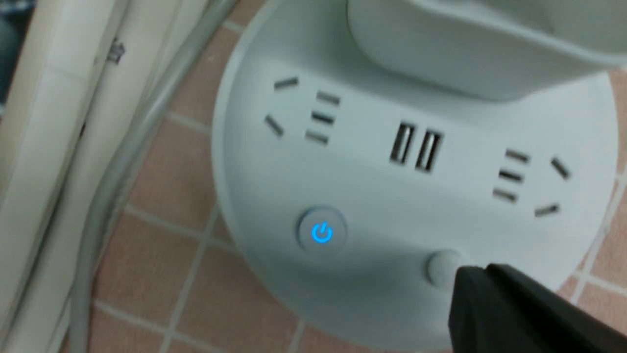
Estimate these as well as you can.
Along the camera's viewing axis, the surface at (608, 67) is 9.2 cm out.
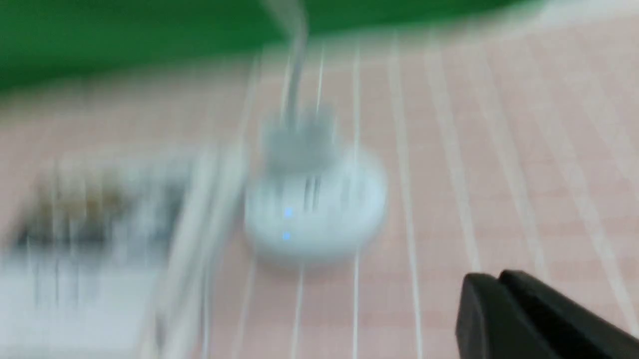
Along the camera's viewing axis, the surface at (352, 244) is 38.7 cm out.
